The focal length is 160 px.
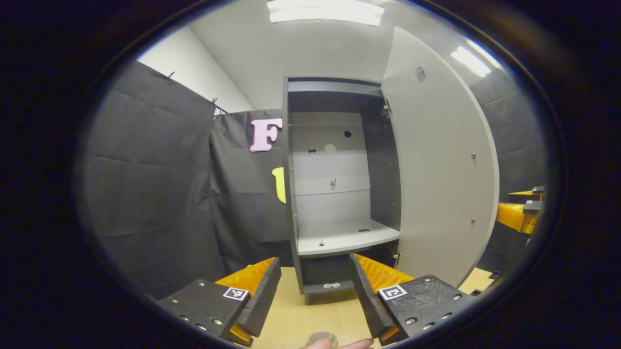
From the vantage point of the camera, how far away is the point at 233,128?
1202 mm

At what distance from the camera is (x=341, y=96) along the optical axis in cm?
54.1

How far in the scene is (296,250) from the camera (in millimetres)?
425

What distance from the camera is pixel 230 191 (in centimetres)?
106.1

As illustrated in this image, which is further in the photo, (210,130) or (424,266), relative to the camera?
(210,130)

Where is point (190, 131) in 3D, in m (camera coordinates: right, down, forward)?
(-0.974, -0.427, 0.947)

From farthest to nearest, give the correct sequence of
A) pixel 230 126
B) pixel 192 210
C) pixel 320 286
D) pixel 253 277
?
pixel 230 126, pixel 192 210, pixel 320 286, pixel 253 277

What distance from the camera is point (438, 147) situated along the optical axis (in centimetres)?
29.5

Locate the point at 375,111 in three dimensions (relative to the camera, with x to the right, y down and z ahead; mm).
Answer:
(299, -335, 600)

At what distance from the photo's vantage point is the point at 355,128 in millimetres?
739

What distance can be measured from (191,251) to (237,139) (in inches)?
42.24

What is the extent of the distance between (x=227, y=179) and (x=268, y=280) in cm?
114.2

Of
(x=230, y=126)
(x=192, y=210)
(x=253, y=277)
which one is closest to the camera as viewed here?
(x=253, y=277)

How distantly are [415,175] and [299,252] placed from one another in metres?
0.45

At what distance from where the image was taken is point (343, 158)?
72.9 centimetres

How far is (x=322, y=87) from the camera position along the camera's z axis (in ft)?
1.64

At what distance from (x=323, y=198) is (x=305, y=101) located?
1.652 feet

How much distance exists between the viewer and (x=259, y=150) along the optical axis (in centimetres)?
122.4

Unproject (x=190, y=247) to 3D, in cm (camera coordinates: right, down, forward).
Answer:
(-81.9, 55.2, 72.9)

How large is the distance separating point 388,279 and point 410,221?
1.423 feet

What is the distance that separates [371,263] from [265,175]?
43.58 inches

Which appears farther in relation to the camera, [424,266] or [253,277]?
[424,266]

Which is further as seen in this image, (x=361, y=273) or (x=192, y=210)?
(x=192, y=210)
